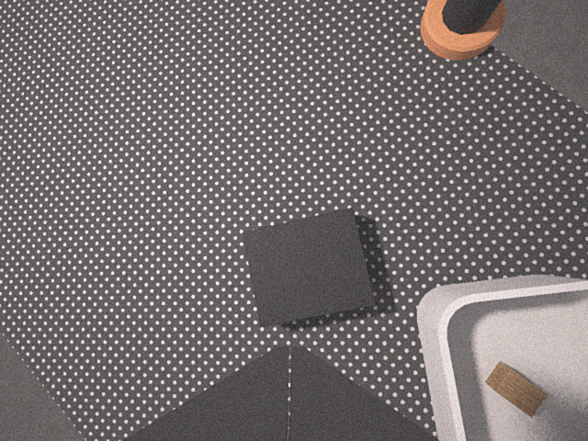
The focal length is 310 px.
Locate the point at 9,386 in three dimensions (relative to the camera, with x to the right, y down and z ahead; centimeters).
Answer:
(-130.7, 76.2, 142.8)

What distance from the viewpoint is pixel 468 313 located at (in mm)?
345

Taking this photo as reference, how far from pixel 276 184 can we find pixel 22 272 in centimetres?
37.0

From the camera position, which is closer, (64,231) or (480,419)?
(480,419)

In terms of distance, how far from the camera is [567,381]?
32.6 cm

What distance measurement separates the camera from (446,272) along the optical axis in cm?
35.5

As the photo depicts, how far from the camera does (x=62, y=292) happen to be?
1.360ft

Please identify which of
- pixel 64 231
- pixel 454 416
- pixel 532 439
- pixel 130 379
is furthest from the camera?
pixel 64 231

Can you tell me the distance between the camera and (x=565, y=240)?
34.2 cm

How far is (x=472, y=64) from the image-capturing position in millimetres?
374

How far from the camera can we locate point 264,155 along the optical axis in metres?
0.397

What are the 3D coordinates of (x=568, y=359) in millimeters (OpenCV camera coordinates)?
(290, 147, 328)

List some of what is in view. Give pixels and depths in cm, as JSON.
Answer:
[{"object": "block", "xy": [515, 389], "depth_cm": 31.1}, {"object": "bin", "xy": [514, 341], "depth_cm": 33.6}, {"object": "box", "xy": [308, 267], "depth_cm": 32.6}]

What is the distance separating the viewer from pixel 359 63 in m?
0.393

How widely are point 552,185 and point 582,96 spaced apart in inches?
51.58

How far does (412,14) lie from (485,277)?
0.332 m

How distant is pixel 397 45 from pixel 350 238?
25.6 centimetres

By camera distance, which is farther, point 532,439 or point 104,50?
point 104,50
